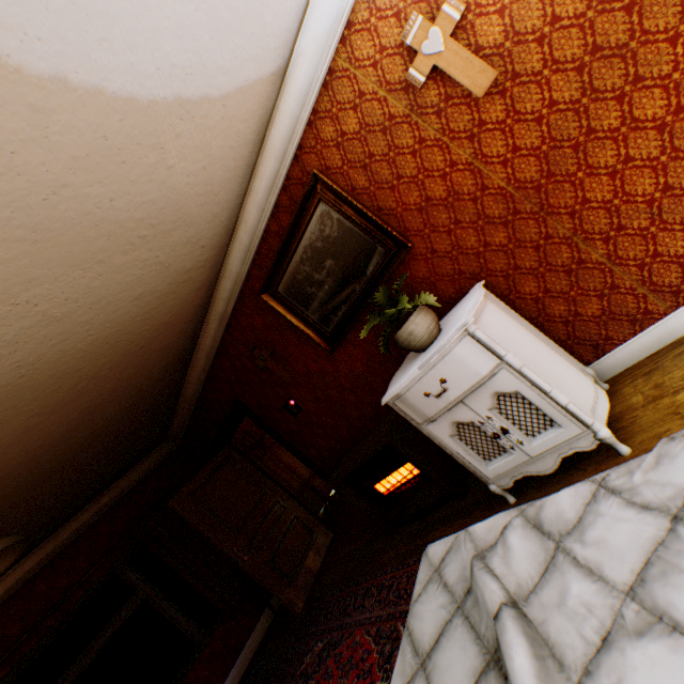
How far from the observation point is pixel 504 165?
221cm

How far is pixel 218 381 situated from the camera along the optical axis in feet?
15.4

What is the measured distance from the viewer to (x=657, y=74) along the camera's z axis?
5.78 feet

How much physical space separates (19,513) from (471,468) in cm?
444

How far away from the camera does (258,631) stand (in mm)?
5043

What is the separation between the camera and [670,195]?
1.95 meters

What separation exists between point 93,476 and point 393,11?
5.68 metres

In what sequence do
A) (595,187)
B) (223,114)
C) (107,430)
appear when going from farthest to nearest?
(107,430) > (223,114) > (595,187)

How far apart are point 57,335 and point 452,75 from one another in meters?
3.03

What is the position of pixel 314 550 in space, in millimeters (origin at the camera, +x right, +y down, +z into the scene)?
(-412, 3162, 5176)

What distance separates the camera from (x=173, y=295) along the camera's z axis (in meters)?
3.14

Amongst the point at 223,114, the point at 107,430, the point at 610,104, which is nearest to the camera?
the point at 610,104

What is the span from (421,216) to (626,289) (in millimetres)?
1441

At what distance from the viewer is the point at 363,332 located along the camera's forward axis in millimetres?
2426

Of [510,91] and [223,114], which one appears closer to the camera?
[510,91]

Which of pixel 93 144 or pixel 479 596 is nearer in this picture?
pixel 479 596

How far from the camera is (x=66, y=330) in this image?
2340mm

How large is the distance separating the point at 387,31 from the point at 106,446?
492cm

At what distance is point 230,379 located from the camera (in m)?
4.57

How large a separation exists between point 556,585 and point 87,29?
93.6 inches

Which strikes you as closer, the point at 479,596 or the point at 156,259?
the point at 479,596

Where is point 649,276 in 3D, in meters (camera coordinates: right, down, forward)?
(1.94, -0.42, 2.16)

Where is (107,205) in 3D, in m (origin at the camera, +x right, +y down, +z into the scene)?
(-1.34, -0.78, 1.95)
